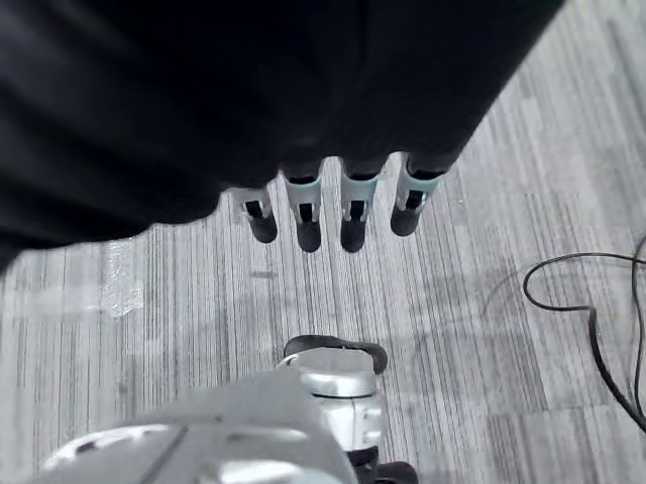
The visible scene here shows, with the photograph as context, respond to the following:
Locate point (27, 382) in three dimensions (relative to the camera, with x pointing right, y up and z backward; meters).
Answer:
(-0.555, -0.251, -0.627)

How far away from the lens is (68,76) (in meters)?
0.070

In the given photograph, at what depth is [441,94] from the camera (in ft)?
0.251

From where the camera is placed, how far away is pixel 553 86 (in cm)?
71.3

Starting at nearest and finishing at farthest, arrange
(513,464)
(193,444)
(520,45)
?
(520,45), (193,444), (513,464)

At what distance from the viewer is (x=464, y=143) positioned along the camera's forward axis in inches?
3.95

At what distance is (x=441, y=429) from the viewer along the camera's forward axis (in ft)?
1.881

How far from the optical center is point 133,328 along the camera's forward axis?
25.04 inches

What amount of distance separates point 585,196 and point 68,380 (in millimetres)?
1097

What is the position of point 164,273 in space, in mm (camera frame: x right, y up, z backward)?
(-298, -36, -660)

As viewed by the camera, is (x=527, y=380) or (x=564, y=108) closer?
(x=527, y=380)

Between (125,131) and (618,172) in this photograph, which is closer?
(125,131)

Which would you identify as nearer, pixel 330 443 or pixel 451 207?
pixel 330 443

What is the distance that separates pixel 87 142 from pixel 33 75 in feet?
0.055

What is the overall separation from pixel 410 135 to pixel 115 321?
0.710 meters

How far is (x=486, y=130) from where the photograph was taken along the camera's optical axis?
0.693m

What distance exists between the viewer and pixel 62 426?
0.602 metres

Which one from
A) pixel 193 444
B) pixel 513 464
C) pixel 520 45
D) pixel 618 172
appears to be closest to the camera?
pixel 520 45

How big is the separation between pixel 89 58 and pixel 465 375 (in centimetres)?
67.0

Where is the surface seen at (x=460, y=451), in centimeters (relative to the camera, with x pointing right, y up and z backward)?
(27.1, -34.6, -56.4)

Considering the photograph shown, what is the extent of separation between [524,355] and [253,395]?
21.67 inches

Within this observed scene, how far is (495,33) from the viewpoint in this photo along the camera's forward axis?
63 mm

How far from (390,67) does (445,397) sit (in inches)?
25.13
